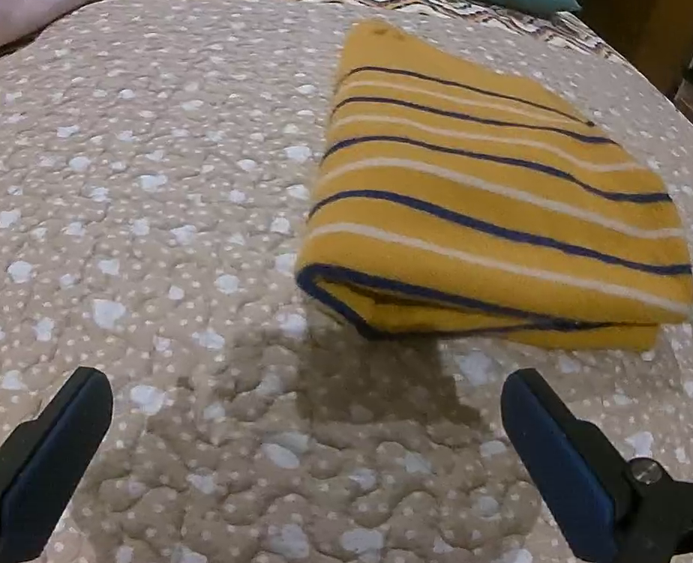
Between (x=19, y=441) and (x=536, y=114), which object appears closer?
(x=19, y=441)

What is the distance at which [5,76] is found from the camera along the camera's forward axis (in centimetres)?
31.5

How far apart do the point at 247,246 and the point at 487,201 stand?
12.2 centimetres

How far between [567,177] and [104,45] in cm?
43.0

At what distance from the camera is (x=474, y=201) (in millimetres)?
200

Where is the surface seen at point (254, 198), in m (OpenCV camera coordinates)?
(-0.052, -0.047, 0.257)

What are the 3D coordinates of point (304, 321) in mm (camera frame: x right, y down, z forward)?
(-19, 18, 211)

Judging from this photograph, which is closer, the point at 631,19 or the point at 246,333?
the point at 246,333

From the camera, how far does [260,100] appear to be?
1.083 ft

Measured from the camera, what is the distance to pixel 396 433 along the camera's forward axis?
0.593ft

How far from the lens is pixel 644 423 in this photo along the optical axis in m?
0.194

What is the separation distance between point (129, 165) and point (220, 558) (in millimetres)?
233

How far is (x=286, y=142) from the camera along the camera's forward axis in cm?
29.6

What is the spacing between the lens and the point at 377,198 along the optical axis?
0.189 metres

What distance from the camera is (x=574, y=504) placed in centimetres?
7.5

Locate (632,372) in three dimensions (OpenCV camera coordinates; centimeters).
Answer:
(15.7, 5.3, 21.5)

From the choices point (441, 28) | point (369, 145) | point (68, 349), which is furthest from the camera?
point (441, 28)

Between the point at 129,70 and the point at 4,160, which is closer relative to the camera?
the point at 4,160

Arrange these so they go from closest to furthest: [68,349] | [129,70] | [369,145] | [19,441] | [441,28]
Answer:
[19,441], [68,349], [369,145], [129,70], [441,28]

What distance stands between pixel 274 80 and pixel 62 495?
354 mm

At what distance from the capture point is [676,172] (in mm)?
378

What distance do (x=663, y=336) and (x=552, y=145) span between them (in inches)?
5.34

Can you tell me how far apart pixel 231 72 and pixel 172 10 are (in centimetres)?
19.6
